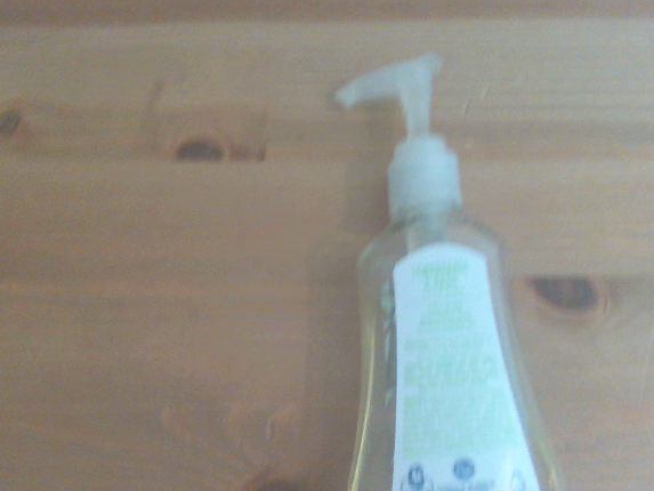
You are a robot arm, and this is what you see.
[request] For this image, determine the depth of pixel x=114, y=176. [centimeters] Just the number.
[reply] 28.5
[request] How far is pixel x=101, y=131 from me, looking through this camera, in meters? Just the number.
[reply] 0.290
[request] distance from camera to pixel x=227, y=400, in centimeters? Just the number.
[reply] 26.4
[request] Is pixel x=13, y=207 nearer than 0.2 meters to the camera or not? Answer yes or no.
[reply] no
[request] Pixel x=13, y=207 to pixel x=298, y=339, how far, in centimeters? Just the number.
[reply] 12.7
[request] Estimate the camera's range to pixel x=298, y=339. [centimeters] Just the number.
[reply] 26.9
